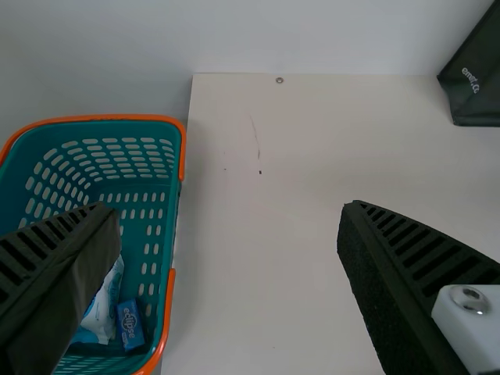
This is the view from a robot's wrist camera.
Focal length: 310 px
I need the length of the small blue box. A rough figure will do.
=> ~75 mm.
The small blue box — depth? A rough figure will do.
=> ~502 mm.
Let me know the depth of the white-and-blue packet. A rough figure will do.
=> ~486 mm.
